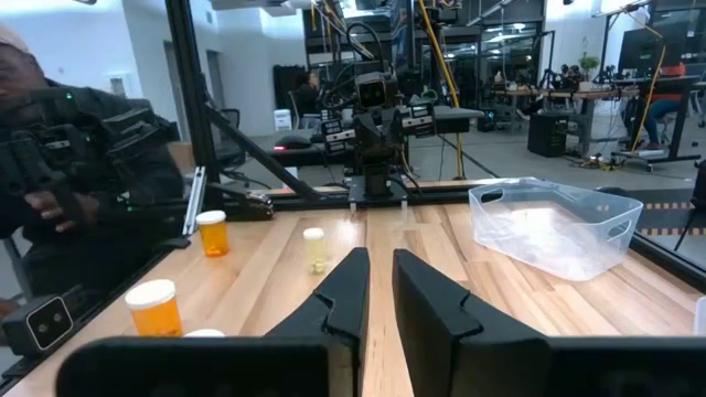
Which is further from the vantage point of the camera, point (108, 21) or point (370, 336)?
point (108, 21)

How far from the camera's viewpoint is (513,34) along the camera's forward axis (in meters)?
5.167

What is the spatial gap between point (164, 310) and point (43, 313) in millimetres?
132

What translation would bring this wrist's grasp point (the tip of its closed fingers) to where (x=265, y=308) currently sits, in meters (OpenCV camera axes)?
(-0.114, 0.113, 0.324)

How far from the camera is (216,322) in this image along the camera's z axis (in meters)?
0.411

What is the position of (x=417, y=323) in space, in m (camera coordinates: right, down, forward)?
(0.015, 0.028, 0.082)

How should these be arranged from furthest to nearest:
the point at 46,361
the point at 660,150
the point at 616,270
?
the point at 660,150, the point at 616,270, the point at 46,361

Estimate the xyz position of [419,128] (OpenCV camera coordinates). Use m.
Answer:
(0.112, -0.116, 0.579)

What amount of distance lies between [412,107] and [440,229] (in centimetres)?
21.6

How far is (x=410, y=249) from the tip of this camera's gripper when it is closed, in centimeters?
46.6

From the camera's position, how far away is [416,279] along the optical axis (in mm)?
83

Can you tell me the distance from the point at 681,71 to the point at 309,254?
16.565 feet

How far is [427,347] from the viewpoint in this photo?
7.5 cm

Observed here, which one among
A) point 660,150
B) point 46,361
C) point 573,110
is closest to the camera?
point 46,361

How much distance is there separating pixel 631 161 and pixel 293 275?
494.9 cm

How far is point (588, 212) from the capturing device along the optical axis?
56.4 cm

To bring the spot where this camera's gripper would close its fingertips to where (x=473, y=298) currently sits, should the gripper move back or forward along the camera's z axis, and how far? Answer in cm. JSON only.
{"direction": "back", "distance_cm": 3.7}

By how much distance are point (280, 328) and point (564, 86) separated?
576.5 centimetres

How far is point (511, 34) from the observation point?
5174 millimetres

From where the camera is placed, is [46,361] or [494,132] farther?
[494,132]

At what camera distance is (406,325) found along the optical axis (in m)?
0.090

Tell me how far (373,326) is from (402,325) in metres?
0.313

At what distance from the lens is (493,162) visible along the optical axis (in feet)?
15.012

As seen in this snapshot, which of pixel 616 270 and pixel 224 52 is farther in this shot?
pixel 224 52

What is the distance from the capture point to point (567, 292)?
0.426 metres

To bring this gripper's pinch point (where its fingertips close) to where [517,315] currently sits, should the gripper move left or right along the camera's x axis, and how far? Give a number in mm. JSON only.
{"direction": "right", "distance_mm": 174}

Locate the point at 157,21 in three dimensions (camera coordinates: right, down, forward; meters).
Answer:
(-2.227, -2.061, 4.098)
